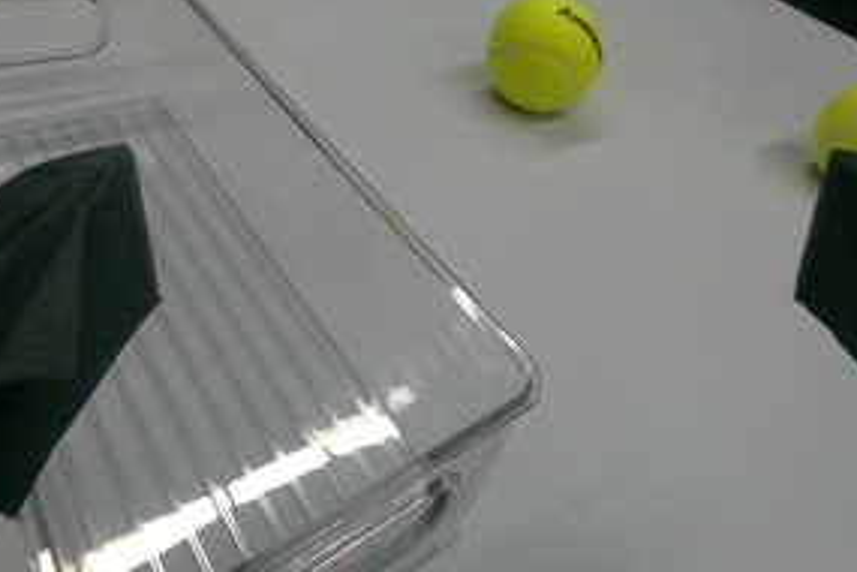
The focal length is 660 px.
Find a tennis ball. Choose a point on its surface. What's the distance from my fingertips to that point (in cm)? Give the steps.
Where the fingertips would meet: at (474, 182), depth ≈ 10.8 cm
Tennis ball: at (545, 37), depth ≈ 34.6 cm
Ahead = object depth - fingertip depth = 34.6 - 10.8 = 23.8 cm
Right of the fingertips ≈ 4.8 cm
Down from the fingertips ≈ -8.7 cm
Distance = √(ahead² + right² + down²) = √(23.8² + 4.8² + (-8.7)²) = 25.8 cm
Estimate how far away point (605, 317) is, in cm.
26.9
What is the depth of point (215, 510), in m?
0.180
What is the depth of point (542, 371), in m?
0.241
